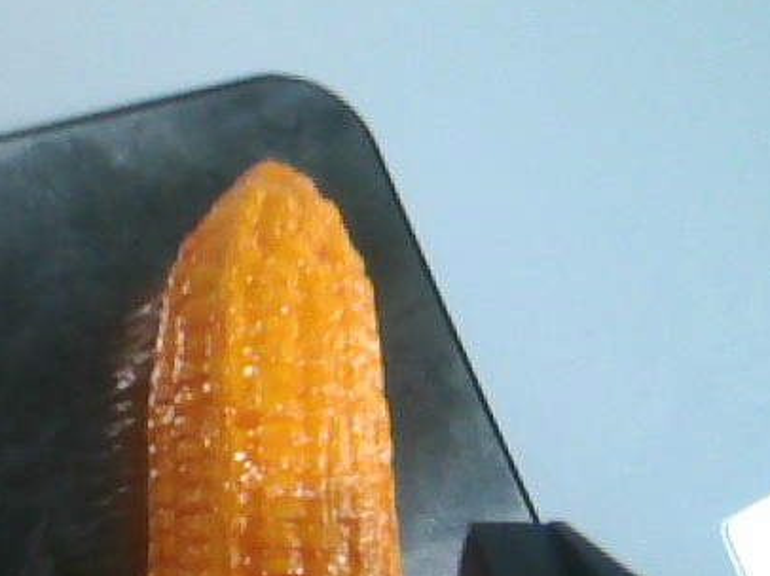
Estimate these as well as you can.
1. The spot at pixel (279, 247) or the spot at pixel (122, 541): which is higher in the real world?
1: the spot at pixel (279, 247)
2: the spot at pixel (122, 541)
1: the spot at pixel (279, 247)
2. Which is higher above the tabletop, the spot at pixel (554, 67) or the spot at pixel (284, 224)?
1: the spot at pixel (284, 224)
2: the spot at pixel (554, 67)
1: the spot at pixel (284, 224)
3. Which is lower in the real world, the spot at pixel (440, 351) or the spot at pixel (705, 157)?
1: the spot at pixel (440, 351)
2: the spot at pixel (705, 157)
2: the spot at pixel (705, 157)
